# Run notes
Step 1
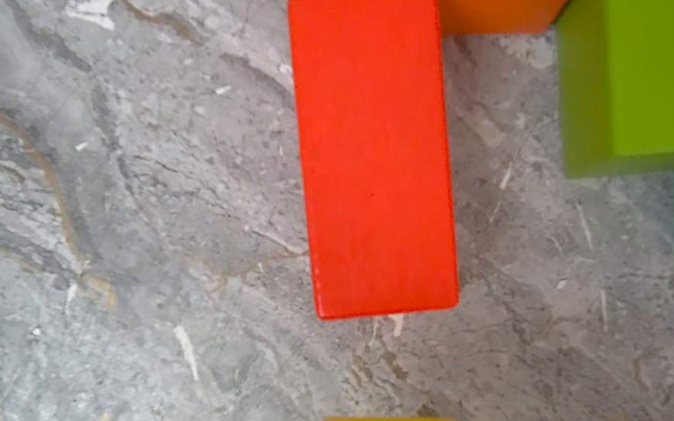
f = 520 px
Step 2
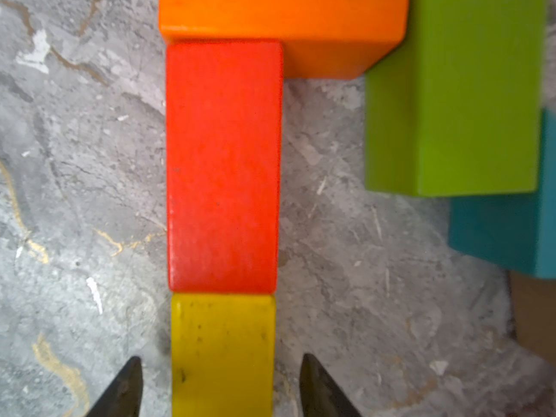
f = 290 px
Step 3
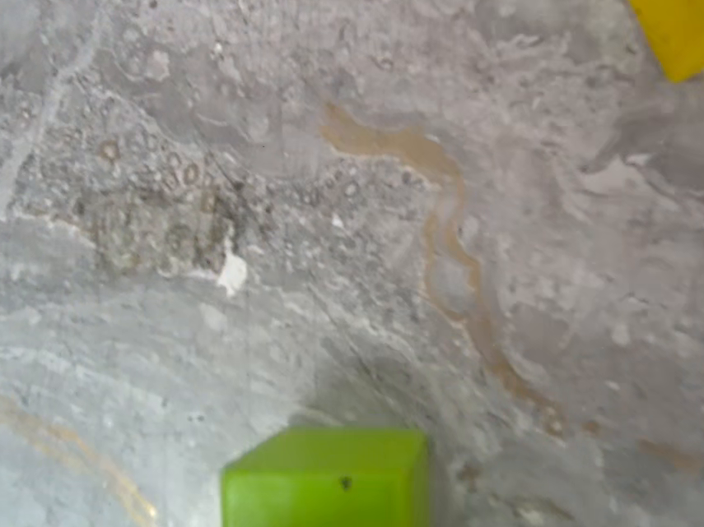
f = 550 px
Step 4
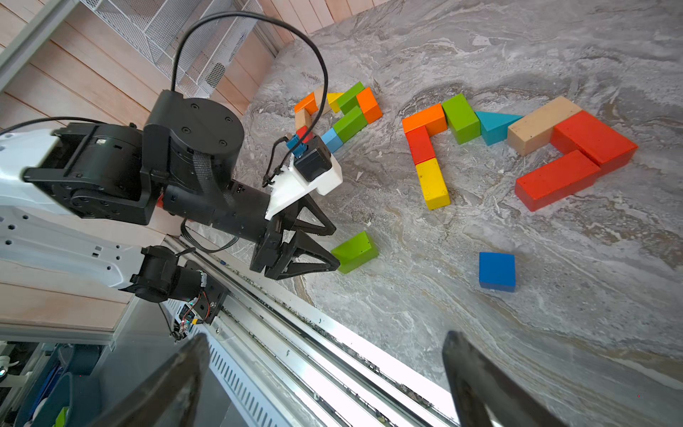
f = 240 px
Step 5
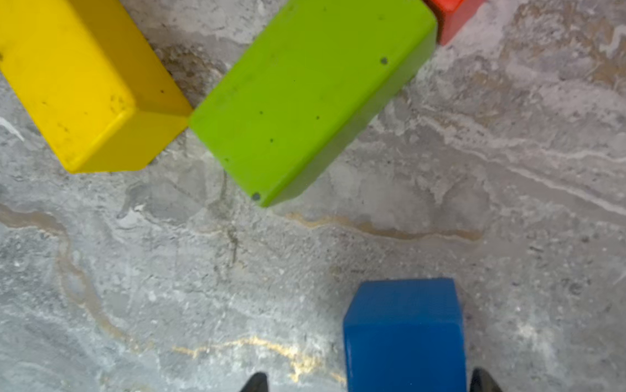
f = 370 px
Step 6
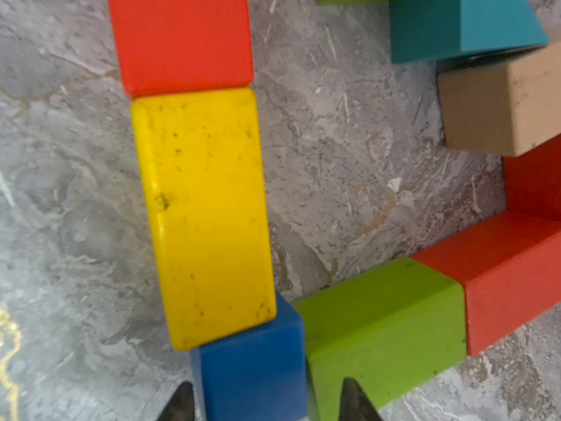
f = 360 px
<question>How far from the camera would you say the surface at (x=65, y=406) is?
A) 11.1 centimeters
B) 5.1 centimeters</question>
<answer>A)</answer>
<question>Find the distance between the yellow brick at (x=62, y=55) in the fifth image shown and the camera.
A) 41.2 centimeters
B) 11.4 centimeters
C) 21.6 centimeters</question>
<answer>B)</answer>
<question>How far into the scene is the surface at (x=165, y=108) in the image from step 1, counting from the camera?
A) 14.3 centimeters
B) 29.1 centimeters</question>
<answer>A)</answer>
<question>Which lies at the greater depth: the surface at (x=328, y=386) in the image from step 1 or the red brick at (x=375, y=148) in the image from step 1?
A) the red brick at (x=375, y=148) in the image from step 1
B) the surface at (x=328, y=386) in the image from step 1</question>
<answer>B)</answer>
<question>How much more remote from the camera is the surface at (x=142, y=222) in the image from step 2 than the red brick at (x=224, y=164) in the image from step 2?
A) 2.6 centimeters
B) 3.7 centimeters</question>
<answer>A)</answer>
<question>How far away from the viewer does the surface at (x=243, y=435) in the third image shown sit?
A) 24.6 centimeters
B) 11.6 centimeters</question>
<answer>B)</answer>
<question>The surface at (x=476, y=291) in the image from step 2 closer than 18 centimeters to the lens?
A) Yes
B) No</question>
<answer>A)</answer>
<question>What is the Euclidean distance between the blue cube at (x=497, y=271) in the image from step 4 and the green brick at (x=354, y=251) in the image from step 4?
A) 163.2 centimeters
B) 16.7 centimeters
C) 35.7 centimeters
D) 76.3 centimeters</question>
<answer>B)</answer>
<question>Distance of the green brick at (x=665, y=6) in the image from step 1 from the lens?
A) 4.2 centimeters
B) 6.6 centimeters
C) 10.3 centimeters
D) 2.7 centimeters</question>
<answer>C)</answer>
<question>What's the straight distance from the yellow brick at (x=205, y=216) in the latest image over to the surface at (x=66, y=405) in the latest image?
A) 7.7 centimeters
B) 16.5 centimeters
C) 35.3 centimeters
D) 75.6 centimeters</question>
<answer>A)</answer>
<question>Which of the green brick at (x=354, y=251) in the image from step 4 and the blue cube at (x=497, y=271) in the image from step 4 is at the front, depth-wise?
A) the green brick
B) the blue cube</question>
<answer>B)</answer>
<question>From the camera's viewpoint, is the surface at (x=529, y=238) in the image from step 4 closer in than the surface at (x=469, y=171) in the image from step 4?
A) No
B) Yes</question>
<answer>B)</answer>
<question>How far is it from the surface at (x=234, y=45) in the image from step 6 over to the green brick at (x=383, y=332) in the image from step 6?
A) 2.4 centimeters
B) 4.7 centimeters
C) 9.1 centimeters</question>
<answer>C)</answer>
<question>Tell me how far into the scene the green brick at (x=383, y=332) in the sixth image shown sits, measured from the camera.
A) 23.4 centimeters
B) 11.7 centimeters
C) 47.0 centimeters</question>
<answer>B)</answer>
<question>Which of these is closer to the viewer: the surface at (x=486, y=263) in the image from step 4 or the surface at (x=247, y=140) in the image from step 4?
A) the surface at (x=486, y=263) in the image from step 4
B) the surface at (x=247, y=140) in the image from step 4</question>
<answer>A)</answer>
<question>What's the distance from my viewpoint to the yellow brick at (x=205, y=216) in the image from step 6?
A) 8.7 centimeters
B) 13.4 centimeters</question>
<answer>A)</answer>
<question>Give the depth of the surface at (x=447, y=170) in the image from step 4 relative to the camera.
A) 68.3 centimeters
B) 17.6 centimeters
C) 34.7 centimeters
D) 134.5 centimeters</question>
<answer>C)</answer>
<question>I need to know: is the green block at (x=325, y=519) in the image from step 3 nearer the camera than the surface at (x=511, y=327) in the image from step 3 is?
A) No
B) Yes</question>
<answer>B)</answer>
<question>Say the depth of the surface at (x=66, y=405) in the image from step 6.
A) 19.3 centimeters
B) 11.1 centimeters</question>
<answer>B)</answer>
